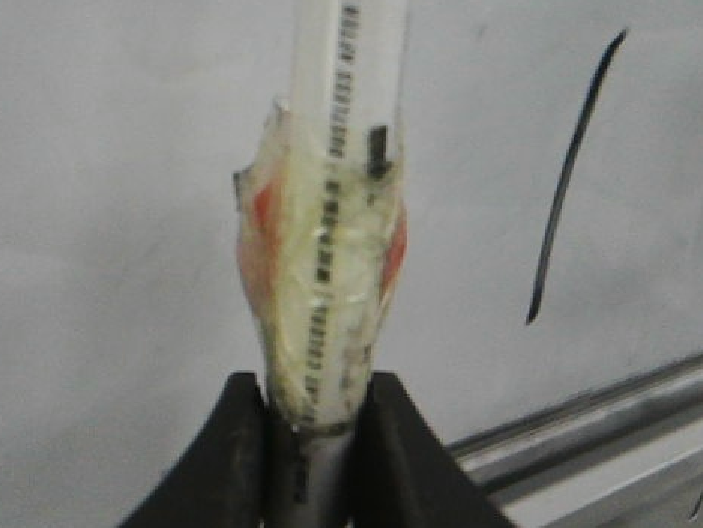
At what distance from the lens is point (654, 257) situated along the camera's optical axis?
24.5 centimetres

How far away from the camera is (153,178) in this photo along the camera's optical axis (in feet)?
0.438

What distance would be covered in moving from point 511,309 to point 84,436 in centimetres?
12.0

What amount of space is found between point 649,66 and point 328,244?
14.1 centimetres

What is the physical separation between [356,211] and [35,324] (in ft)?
0.242

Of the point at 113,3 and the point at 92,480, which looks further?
the point at 92,480

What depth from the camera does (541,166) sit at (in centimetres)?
19.3

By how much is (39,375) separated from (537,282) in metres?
0.136

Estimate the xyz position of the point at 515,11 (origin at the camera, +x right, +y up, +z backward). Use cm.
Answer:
(3.6, 5.6, -16.4)

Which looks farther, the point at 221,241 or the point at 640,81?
the point at 640,81

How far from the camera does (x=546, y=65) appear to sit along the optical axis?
17.7 cm

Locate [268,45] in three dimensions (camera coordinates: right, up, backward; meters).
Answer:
(-0.015, 0.040, -0.134)

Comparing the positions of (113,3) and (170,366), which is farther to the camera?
(170,366)

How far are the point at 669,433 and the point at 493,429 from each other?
13.3 centimetres

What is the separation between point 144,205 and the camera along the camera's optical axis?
0.443 ft

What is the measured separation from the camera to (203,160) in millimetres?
137

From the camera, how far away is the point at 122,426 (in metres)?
0.157

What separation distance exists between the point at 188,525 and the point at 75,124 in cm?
7.5

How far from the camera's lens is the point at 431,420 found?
220 mm

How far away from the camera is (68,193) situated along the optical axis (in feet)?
0.415

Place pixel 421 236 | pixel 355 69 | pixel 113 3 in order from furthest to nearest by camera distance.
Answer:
pixel 421 236, pixel 113 3, pixel 355 69

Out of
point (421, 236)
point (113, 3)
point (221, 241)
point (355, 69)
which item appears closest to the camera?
point (355, 69)

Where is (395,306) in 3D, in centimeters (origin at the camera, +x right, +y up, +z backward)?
(1.1, -1.0, -18.7)
